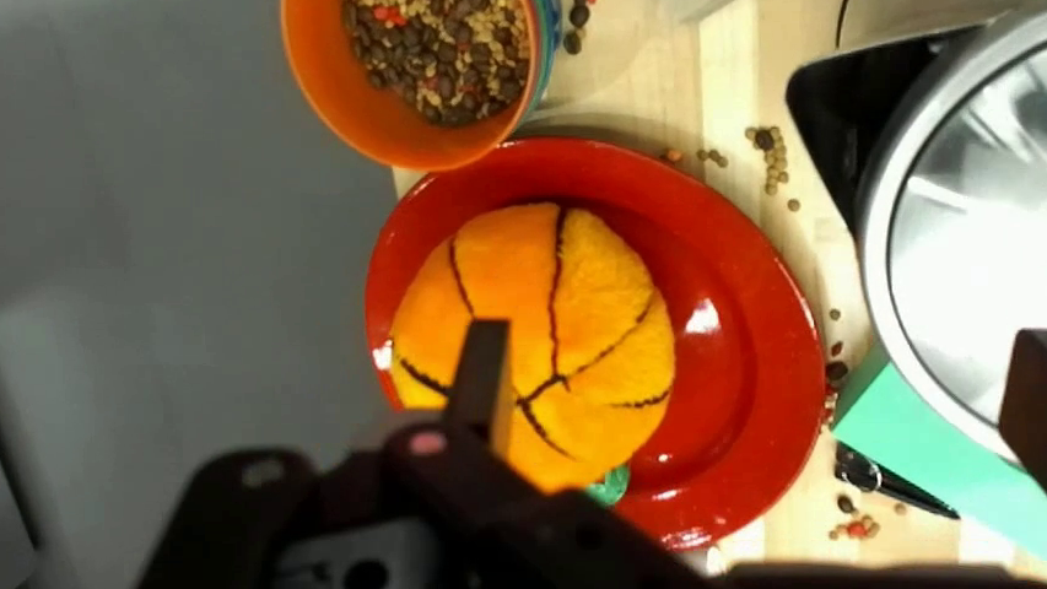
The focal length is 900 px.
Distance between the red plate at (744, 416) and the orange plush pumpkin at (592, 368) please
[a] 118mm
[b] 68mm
[a]
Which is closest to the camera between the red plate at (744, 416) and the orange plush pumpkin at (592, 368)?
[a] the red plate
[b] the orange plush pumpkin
[b]
